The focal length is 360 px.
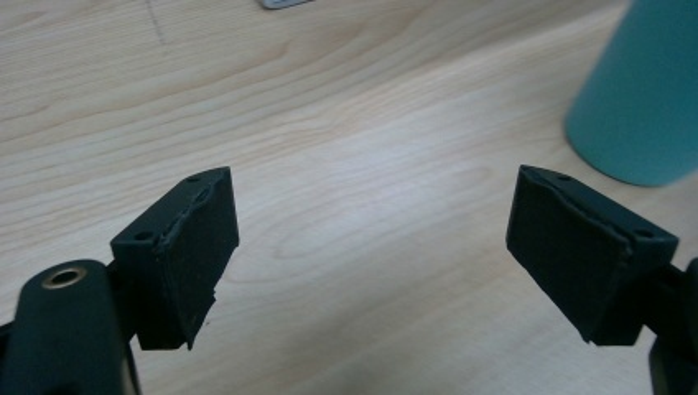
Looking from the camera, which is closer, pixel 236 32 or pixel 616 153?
pixel 616 153

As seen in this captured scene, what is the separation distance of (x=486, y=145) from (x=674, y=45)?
0.077m

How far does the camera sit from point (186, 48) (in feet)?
0.716

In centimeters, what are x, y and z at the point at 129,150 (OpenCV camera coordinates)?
(-10.8, -2.3, 17.5)

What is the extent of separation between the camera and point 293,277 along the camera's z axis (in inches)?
5.58

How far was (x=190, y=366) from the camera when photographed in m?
0.123

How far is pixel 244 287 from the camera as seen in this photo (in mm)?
139

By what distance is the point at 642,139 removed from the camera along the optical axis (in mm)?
152

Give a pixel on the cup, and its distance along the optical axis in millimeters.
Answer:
[639,99], 145 millimeters

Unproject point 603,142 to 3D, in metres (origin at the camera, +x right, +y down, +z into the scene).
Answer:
(0.118, -0.026, 0.164)

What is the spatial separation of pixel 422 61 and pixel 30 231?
0.703 ft

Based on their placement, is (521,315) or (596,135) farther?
(596,135)

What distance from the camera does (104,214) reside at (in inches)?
6.10

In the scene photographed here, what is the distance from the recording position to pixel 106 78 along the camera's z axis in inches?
7.95

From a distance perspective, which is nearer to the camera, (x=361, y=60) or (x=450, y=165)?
(x=450, y=165)

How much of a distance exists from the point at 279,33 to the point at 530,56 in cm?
15.9

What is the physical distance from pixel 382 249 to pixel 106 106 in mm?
166

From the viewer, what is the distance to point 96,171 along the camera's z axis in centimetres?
16.7
